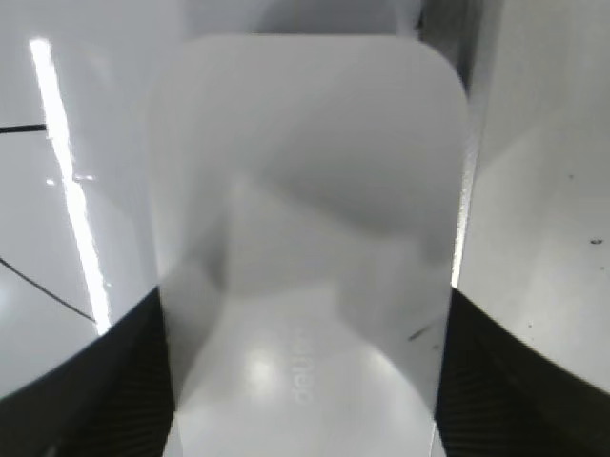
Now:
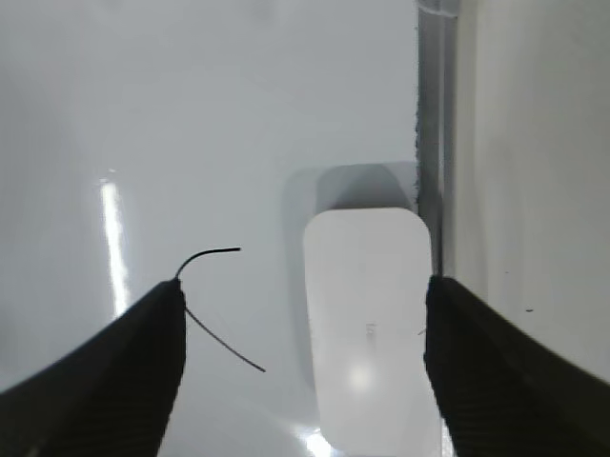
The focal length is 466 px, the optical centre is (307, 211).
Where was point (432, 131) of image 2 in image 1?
out of view
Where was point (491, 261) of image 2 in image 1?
[557, 149]
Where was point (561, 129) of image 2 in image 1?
out of view
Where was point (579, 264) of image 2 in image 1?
out of view
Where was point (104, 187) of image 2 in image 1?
out of view
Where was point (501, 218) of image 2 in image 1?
[596, 59]
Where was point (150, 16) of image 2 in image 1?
out of view
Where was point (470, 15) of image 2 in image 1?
out of view
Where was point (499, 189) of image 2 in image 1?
out of view
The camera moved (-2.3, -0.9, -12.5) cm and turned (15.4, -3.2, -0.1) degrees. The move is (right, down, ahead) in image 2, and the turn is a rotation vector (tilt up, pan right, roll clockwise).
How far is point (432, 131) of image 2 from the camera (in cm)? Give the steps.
Same point in image 1: out of view, so can't triangulate
Estimated depth: about 23.3 cm
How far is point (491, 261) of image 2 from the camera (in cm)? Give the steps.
Same point in image 1: (557, 149)
Lens distortion: small
Corrected for the turn = (557, 149) rotated by (-15.4, 3.2, 0.1) degrees = (592, 276)
Shift in x = 592 - 491 = 101 px
Pixels from centre = 592 - 307 = 285 px
Depth = (focal length * move right - pixels from centre * move ahead) / shift = (466 * (-2.3) - 285 * (-12.5)) / 101 = (-1071.8 - (-3562.5)) / 101 = 2490.7 / 101 = 24.7 cm
